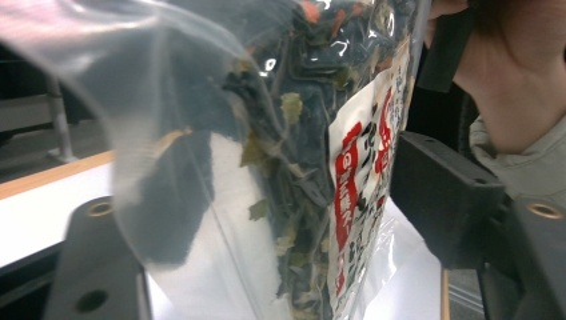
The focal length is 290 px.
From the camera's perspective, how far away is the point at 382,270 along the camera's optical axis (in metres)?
0.345

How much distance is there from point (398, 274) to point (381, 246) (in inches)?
1.87

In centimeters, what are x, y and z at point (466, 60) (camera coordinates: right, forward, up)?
(14.5, 22.6, 7.8)

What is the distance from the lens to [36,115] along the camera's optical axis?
4.876 ft

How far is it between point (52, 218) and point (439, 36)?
1.457ft

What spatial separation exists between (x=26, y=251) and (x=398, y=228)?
1.490ft

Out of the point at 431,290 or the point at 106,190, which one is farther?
the point at 106,190

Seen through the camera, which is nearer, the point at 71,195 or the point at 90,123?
the point at 71,195

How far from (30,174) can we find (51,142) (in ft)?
1.387

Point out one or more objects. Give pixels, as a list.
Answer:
- bag [301, 134]

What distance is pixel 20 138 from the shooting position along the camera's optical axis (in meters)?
1.841

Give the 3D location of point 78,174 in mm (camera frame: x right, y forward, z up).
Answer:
(-308, 433, -22)

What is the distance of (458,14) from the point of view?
20.7cm

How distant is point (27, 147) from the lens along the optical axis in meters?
1.743

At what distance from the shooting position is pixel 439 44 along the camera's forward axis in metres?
0.220

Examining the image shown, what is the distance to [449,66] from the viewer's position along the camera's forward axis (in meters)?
0.224

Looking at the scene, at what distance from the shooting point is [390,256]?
1.214 ft
